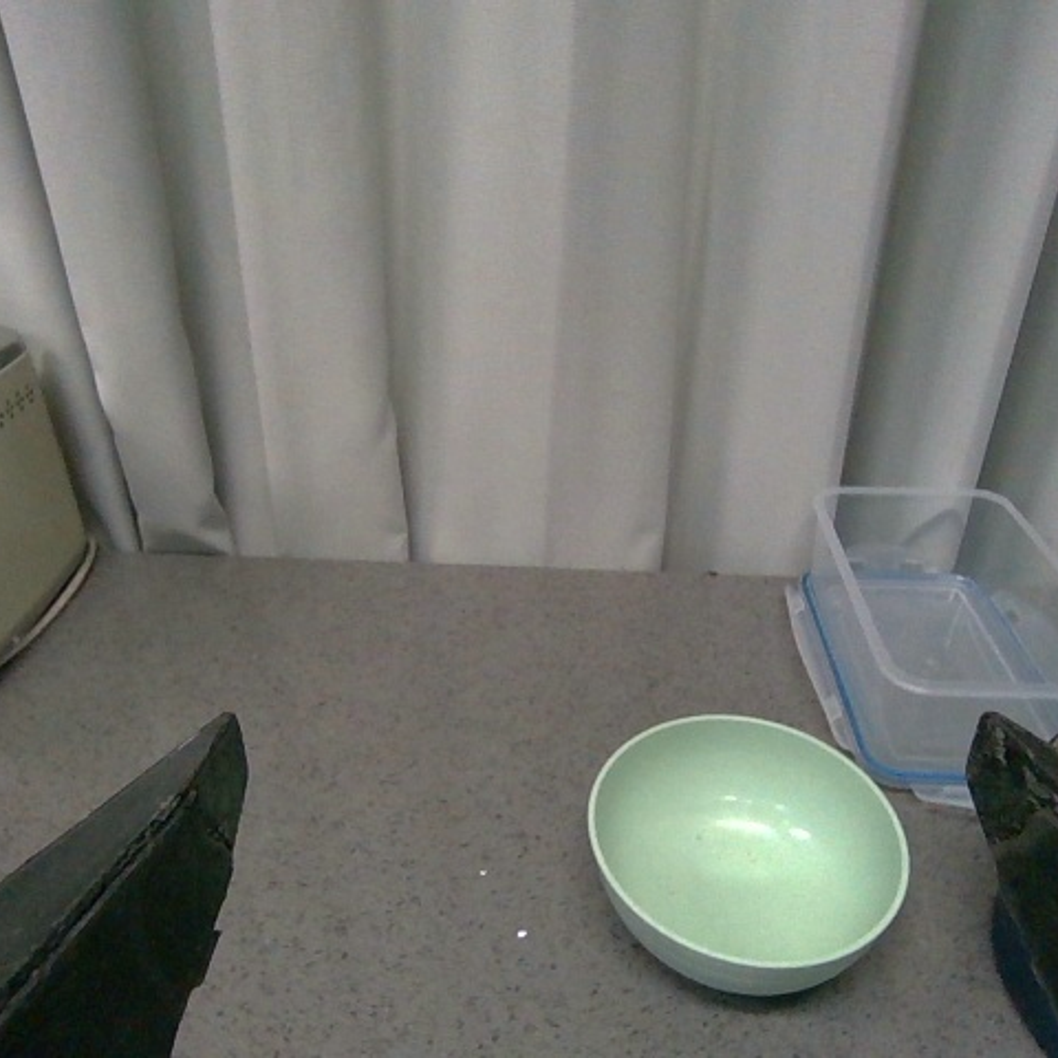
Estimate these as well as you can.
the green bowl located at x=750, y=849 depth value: 0.428m.
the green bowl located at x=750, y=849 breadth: 0.133m.
